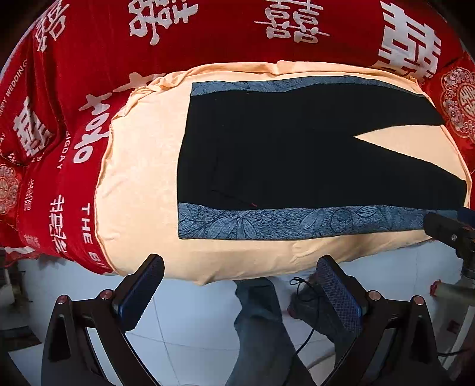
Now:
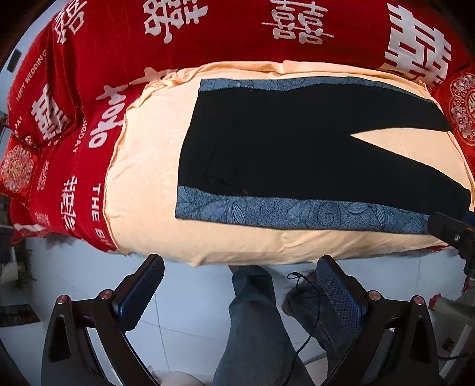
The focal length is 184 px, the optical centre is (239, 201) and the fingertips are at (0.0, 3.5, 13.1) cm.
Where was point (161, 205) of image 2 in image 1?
[161, 224]
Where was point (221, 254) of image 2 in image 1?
[231, 270]
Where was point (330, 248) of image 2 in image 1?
[341, 253]
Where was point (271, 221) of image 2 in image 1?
[284, 233]
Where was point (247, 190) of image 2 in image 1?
[255, 202]
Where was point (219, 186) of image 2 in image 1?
[223, 200]
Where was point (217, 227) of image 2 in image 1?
[226, 244]
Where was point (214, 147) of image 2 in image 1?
[215, 157]
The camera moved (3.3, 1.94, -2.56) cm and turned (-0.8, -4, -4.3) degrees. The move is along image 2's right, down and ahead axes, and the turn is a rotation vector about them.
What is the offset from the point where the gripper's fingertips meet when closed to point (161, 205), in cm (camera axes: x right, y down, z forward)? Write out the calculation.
Match in image 1: (161, 224)
Lens distortion: small
With the camera's turn undone = (161, 224) rotated by (0.8, 4, 4.3) degrees = (174, 216)
Shift in x = 174 - 161 = 13 px
Pixels from centre = 174 - 239 = -65 px
Depth = (focal length * move right - pixels from centre * move ahead) / shift = (184 * 3.3 - (-65) * (-2.56)) / 13 = (607.2 - 166.4) / 13 = 440.8 / 13 = 33.9 cm
Right of the camera ~ -15.3 cm
Down from the camera ~ 0.8 cm
Offset = (right, down, depth) - fingertips = (-15.3, 0.8, 33.9) - (0.0, 3.5, 13.1) = (-15.3, -2.7, 20.8) cm
Between the fingers? no
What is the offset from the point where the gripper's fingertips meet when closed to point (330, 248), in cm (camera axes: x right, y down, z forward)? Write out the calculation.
Match in image 1: (341, 253)
Lens distortion: too large to triangulate
Depth ~ 31.7 cm
Right of the camera ~ 17.7 cm
Down from the camera ~ 9.3 cm
Offset = (right, down, depth) - fingertips = (17.7, 9.3, 31.7) - (0.0, 3.5, 13.1) = (17.7, 5.8, 18.6) cm
Between the fingers? no
